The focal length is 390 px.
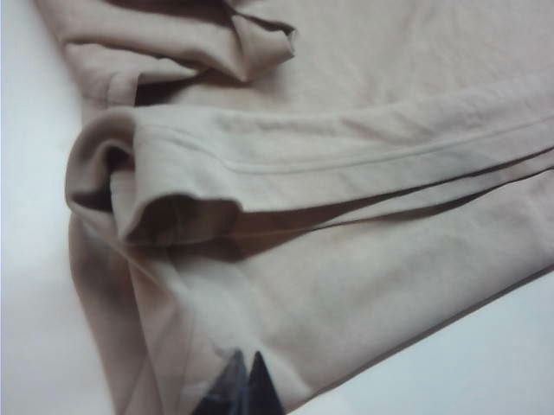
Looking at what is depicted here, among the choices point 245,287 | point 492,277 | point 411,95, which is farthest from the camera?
point 411,95

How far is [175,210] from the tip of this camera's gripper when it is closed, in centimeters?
8.7

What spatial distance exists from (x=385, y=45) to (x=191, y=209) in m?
0.198

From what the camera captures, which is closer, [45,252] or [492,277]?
[45,252]

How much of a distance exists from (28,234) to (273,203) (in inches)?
4.55

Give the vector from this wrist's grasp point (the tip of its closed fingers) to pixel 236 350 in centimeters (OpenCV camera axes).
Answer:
(-1.2, 2.7, 8.4)

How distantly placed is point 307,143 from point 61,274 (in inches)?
5.30

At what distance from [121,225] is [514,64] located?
321 mm

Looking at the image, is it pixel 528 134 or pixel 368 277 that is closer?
pixel 368 277

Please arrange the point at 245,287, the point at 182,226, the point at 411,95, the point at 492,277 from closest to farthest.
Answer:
the point at 182,226, the point at 245,287, the point at 492,277, the point at 411,95

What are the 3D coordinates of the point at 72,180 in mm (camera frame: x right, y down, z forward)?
(-76, -10, 141)

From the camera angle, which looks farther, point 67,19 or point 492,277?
point 492,277

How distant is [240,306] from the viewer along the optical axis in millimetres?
193

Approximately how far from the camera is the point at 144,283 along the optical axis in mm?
167

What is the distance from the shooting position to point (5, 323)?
17.0 centimetres

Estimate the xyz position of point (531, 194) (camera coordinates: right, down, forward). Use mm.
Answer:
(163, -9, 261)

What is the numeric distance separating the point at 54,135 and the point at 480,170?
244mm

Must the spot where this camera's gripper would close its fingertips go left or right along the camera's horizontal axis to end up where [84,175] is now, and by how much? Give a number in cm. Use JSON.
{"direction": "left", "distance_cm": 6.3}

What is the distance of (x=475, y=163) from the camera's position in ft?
0.795

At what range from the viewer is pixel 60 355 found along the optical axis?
0.562 feet

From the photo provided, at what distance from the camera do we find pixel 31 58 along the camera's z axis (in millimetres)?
212

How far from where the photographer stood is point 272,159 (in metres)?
0.194

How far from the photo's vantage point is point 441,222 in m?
0.240

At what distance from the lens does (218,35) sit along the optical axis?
0.238 meters

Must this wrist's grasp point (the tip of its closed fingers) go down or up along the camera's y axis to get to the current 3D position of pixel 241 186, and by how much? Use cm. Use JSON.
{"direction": "up", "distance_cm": 4.8}

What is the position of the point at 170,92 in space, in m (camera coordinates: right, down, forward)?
(-0.066, -0.068, 0.228)

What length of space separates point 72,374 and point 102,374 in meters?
0.012
